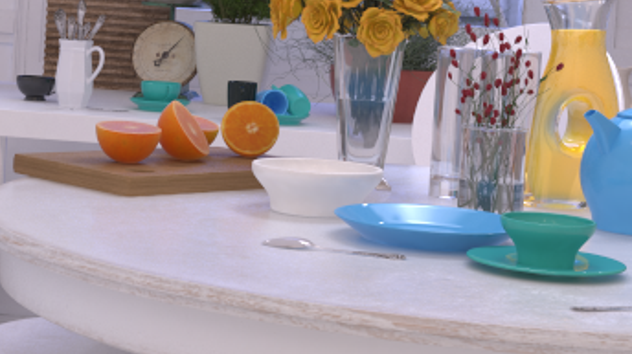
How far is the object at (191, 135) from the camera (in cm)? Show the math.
Edge pixels: (96, 134), (279, 127)
Real span ~ 23.2 cm
Span in the image = sqrt((279 - 96)**2 + (134 - 127)**2) = 183 px
Focal length ~ 1630 px
Distance from the camera = focal length * real span / span in the image = 1630 * 23.2 / 183 = 206.6 cm
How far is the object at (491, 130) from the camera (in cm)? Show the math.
Edge pixels: (503, 29), (478, 207)
Real span ~ 22.5 cm
Span in the image = sqrt((503 - 478)**2 + (207 - 29)**2) = 180 px
Distance from the camera = focal length * real span / span in the image = 1630 * 22.5 / 180 = 203.8 cm
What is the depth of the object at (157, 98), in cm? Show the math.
Edge pixels: (133, 94), (189, 100)
Real span ~ 11.1 cm
Span in the image = sqrt((189 - 133)**2 + (100 - 94)**2) = 56 px
Distance from the camera = focal length * real span / span in the image = 1630 * 11.1 / 56 = 323.1 cm
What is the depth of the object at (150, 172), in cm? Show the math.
Edge pixels: (14, 172), (252, 167)
Real span ~ 29.9 cm
Span in the image = sqrt((252 - 14)**2 + (172 - 167)**2) = 238 px
Distance from the camera = focal length * real span / span in the image = 1630 * 29.9 / 238 = 204.8 cm
